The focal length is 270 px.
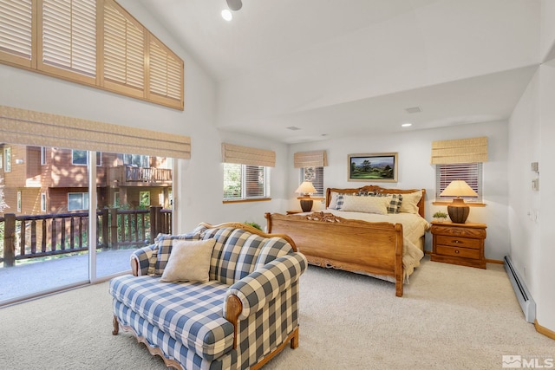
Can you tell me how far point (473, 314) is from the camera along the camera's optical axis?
8.51 ft

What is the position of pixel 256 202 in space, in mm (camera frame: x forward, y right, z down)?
(5816, -464, 379)

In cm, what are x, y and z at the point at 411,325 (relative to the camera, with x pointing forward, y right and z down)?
(241, 121, 127)

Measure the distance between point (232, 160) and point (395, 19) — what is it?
331cm

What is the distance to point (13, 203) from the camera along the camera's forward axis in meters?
2.99

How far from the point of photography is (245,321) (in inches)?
65.1

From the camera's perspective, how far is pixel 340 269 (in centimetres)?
350

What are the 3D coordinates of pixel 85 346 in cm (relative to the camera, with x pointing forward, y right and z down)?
(214, -154, 130)

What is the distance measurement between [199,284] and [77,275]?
92.8 inches

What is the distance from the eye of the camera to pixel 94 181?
11.3 ft

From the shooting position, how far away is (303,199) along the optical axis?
5.99m

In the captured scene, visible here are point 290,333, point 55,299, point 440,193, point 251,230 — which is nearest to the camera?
point 290,333

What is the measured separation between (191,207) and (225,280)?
2.42 m

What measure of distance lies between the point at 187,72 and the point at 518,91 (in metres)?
4.43

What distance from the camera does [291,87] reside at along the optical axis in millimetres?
3785

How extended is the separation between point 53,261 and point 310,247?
3.36 metres

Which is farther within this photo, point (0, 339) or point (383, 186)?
point (383, 186)

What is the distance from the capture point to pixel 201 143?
457cm

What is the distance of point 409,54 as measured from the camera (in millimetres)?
2842

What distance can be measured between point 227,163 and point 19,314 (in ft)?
11.2

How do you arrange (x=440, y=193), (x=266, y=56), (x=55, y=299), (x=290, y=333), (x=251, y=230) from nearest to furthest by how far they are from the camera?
1. (x=290, y=333)
2. (x=251, y=230)
3. (x=55, y=299)
4. (x=266, y=56)
5. (x=440, y=193)

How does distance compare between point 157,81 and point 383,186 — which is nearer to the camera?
point 157,81

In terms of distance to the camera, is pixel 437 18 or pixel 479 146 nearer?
pixel 437 18
